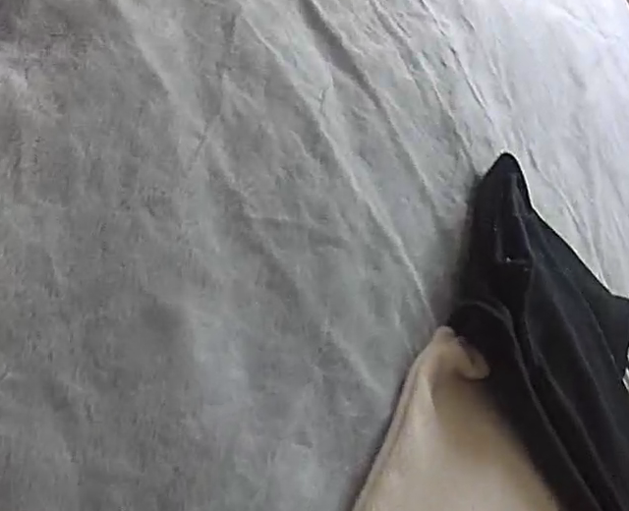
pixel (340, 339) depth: 22.4 cm
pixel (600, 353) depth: 37.2 cm
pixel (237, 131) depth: 22.2 cm
